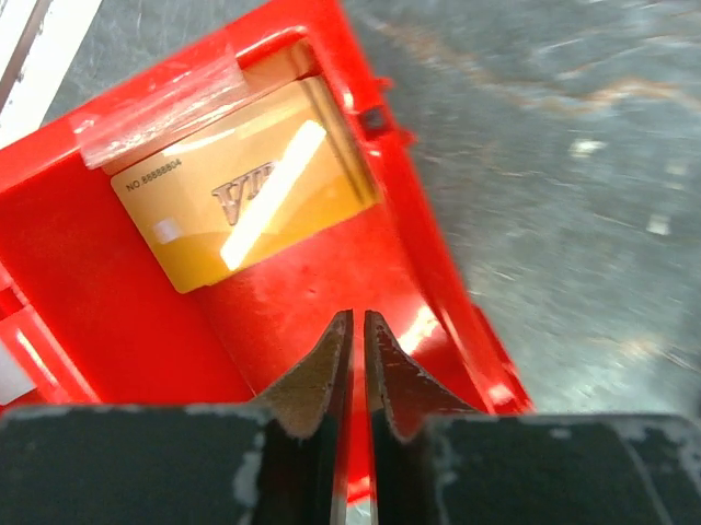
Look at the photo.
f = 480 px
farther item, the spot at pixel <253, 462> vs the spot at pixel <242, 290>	spot at pixel <242, 290>
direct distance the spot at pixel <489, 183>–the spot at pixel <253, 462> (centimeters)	17.9
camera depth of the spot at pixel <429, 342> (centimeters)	21.4
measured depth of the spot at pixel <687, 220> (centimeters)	19.2
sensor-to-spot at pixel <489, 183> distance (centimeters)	19.3
